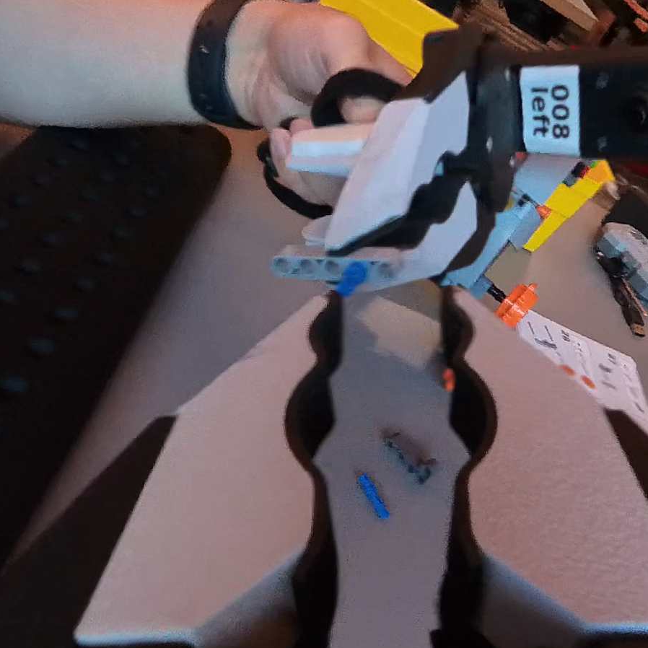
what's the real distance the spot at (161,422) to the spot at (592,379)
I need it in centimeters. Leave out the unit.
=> 42.2
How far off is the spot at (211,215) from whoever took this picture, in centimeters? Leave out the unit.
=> 40.1
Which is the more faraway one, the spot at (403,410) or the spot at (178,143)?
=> spot at (178,143)
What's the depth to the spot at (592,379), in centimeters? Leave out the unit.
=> 44.1
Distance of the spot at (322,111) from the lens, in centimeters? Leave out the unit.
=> 22.5
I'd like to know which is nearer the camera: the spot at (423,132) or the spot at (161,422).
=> spot at (161,422)
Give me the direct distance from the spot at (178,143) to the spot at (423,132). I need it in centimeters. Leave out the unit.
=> 25.6
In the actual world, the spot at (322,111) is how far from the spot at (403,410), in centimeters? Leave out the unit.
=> 18.3
